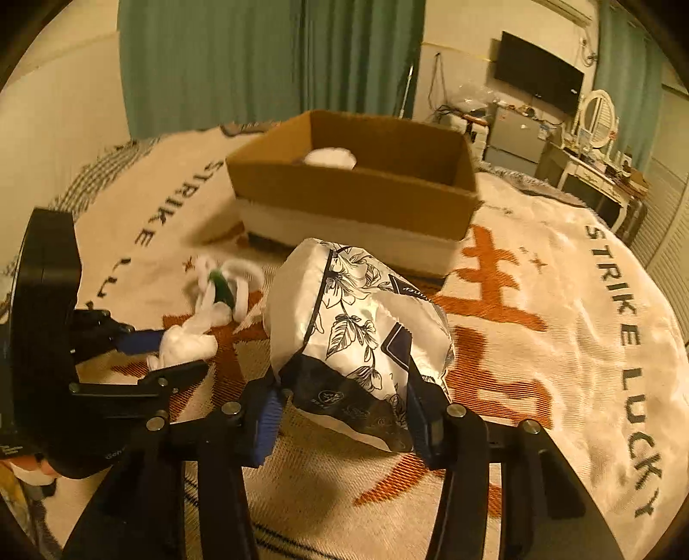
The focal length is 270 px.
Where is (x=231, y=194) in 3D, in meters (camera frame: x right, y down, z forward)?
(-0.164, -0.138, 0.345)

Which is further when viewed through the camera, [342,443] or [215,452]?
[342,443]

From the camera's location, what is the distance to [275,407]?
0.281 feet

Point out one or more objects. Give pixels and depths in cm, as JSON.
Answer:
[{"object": "floral tissue pack", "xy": [358, 328], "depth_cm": 9.6}, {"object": "cardboard box", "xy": [353, 194], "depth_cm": 18.5}, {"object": "cream blanket", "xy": [560, 302], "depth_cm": 23.5}]

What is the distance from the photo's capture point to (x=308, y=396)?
96 mm

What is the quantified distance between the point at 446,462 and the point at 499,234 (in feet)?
1.067

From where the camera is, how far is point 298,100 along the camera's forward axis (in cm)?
171.5

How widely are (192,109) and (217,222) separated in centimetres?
105.0

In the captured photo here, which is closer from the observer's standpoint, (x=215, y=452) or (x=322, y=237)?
(x=215, y=452)

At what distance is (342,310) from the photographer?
0.318ft

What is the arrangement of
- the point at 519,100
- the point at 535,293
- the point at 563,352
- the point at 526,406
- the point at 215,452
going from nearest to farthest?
the point at 215,452, the point at 526,406, the point at 563,352, the point at 535,293, the point at 519,100

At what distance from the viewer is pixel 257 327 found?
207 millimetres

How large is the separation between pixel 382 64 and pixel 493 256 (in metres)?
1.991

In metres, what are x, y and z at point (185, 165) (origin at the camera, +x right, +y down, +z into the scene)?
(-0.310, -0.242, 0.410)

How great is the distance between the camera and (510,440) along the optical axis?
0.205ft

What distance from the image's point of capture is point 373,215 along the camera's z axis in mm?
194

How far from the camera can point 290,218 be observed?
0.721 feet

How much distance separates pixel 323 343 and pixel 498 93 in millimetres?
2131
